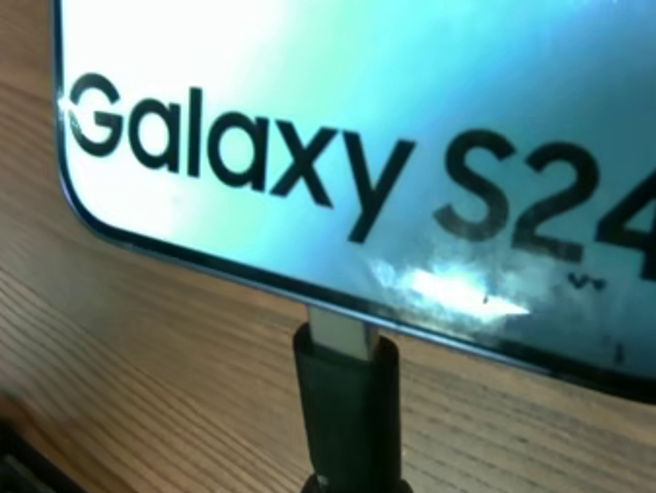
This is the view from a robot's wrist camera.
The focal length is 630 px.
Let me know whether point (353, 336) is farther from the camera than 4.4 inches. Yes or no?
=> no
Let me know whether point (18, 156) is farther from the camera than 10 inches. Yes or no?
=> yes
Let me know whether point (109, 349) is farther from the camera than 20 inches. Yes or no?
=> no
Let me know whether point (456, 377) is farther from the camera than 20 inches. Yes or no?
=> no
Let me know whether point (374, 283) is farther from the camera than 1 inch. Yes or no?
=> yes
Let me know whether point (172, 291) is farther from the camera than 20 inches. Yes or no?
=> no
